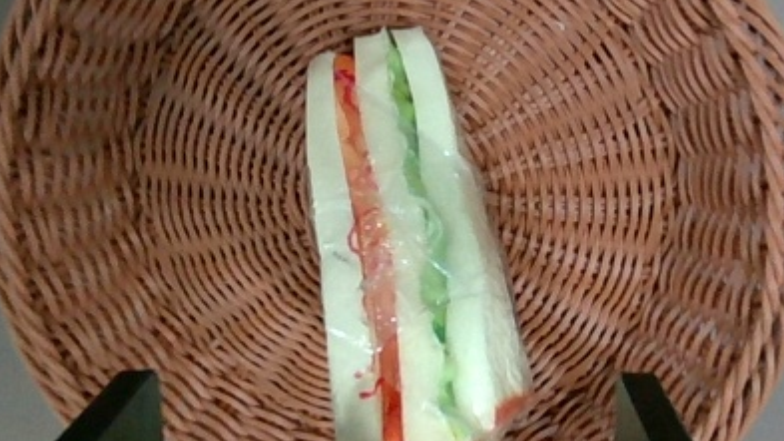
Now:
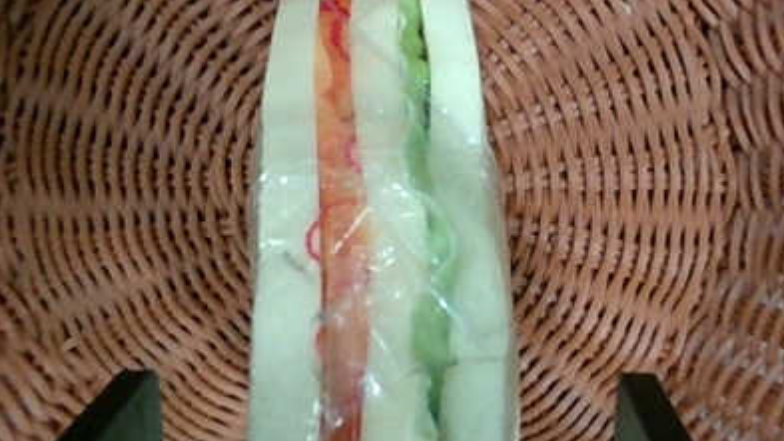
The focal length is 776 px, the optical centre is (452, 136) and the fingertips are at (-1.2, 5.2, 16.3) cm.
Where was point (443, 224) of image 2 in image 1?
[433, 215]
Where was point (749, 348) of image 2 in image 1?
[702, 259]
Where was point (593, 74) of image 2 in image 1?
[544, 80]
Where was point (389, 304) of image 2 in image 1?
[403, 272]
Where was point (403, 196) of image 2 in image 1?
[405, 201]
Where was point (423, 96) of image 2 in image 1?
[412, 129]
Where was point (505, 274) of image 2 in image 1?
[481, 239]
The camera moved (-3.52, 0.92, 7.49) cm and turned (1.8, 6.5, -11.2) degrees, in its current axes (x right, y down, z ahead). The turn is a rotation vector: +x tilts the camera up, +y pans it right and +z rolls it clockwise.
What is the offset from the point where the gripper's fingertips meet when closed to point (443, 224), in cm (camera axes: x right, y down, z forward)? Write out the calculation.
In image 1: (433, 215)
Lens distortion: small
Without the rotation = (433, 215) rotated by (-1.8, -6.5, 11.2) degrees = (327, 227)
Disparity in x = 327 - 443 = -116 px
Pixels from centre = 327 - 452 = -125 px
Depth = (focal length * move right - pixels from centre * move ahead) / disparity = (776 * (-3.52) - (-125) * 7.49) / (-116) = (-2731.52 - (-936.25)) / (-116) = -1795.27 / (-116) = 15.5 cm
Right of the camera = (x - centre x) * depth / focal length = (443 - 452) * 15.5 / 776 = -0.2 cm
Down from the camera = (y - centre y) * depth / focal length = (224 - 136) * 15.5 / 776 = 1.8 cm
From the fingertips = (right, down, depth) - fingertips = (-0.2, 1.8, 15.5) - (-1.2, 5.2, 16.3) = (1.0, -3.4, -0.8) cm
Is that point where the fingertips would close? no
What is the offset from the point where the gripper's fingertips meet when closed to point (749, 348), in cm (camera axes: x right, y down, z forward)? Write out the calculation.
In image 1: (702, 259)
Lens distortion: small
Without the rotation = (702, 259) rotated by (-1.8, -6.5, 11.2) degrees = (580, 317)
Disparity in x = 580 - 749 = -169 px
Pixels from centre = 580 - 452 = 128 px
Depth = (focal length * move right - pixels from centre * move ahead) / disparity = (776 * (-3.52) - 128 * 7.49) / (-169) = (-2731.52 - 958.72) / (-169) = -3690.24 / (-169) = 21.8 cm
Right of the camera = (x - centre x) * depth / focal length = (749 - 452) * 21.8 / 776 = 8.3 cm
Down from the camera = (y - centre y) * depth / focal length = (348 - 136) * 21.8 / 776 = 6.0 cm
From the fingertips = (right, down, depth) - fingertips = (8.3, 6.0, 21.8) - (-1.2, 5.2, 16.3) = (9.5, 0.8, 5.5) cm
Is that point where the fingertips would close? no
